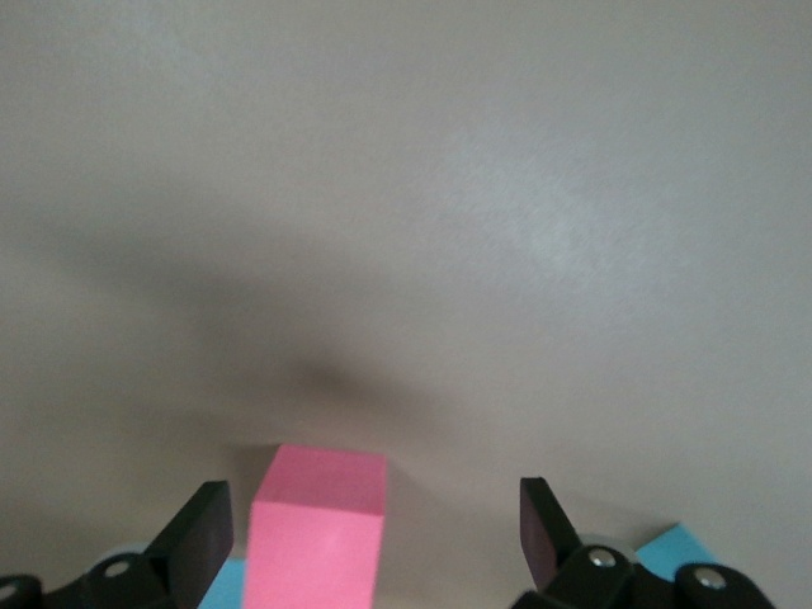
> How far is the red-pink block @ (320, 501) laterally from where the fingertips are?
That's 1.1 inches to the left.
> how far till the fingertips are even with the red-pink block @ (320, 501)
About 2.0 inches along the axis.
